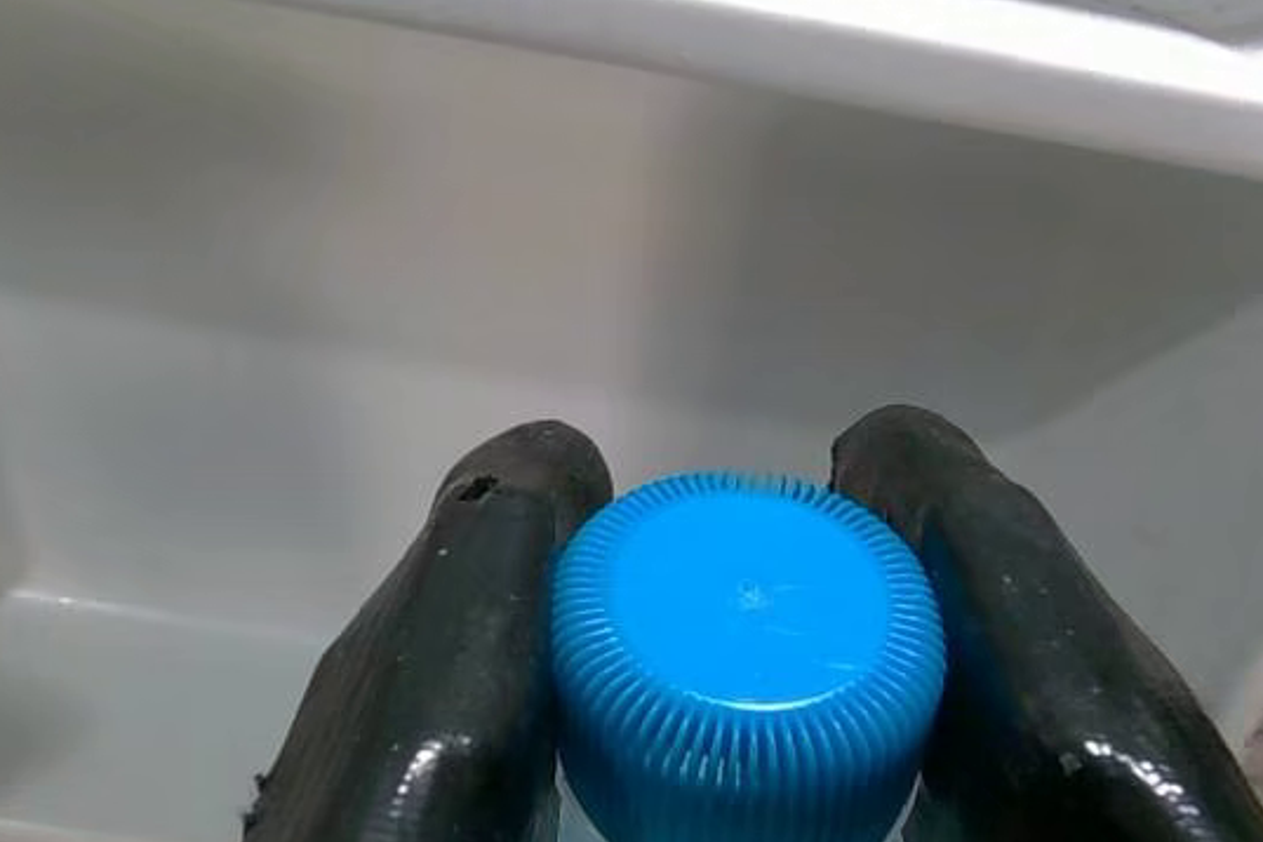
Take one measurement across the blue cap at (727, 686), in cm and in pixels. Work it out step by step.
Physical size ≈ 2.6 cm
Edges: (558, 686), (939, 686)
Apparent size = 939 - 558 = 381 px
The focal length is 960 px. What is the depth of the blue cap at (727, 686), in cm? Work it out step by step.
Depth = focal length · physical size / apparent size = 960 · 2.6 / 381 = 6.6 cm
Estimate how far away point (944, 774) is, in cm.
6.8
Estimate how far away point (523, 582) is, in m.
0.07
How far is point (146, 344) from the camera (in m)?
0.21
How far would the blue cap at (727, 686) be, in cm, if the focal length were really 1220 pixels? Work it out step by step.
Depth = focal length · physical size / apparent size = 1220 · 2.6 / 381 = 8.3 cm
